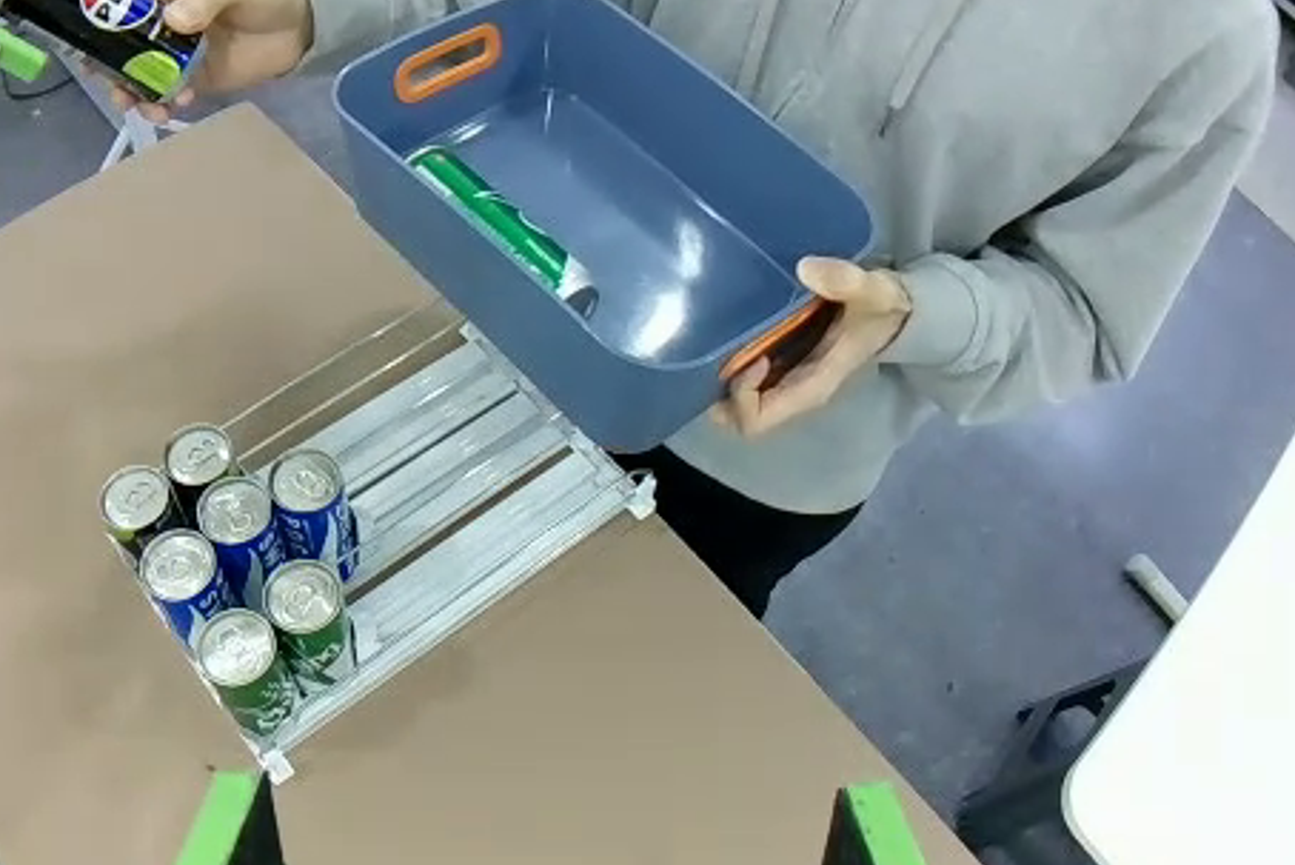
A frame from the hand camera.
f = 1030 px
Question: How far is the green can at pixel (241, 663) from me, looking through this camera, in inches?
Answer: That's 24.4 in.

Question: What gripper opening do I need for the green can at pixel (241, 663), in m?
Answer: Best guess: 0.046 m.

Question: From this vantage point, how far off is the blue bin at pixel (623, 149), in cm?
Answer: It's about 65.4 cm away.

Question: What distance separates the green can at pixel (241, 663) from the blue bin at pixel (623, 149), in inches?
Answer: Estimated: 16.3 in.

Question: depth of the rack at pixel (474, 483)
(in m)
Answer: The depth is 0.849 m.

